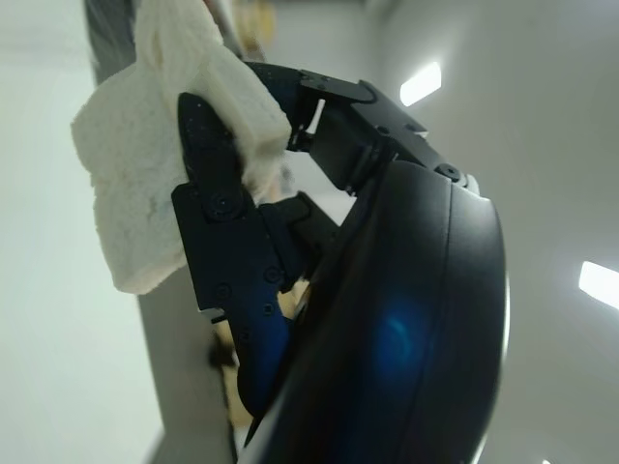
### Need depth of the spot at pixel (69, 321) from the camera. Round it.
It's 41 cm away.

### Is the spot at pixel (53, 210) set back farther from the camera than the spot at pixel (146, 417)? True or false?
False.

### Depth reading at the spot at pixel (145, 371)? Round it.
Looks like 59 cm.

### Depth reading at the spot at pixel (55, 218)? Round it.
About 40 cm from the camera.

